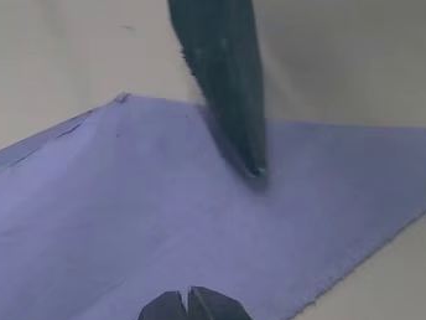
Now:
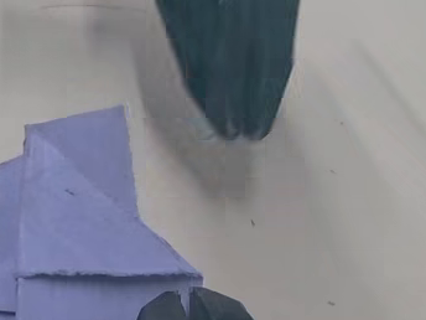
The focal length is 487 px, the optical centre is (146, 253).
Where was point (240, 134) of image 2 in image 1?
moved
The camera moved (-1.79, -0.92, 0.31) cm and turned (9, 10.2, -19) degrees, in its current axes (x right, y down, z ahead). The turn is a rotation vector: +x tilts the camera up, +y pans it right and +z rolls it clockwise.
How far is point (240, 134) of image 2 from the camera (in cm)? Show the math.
Match in image 1: it moved, so can't triangulate
Depth ≈ 12.2 cm
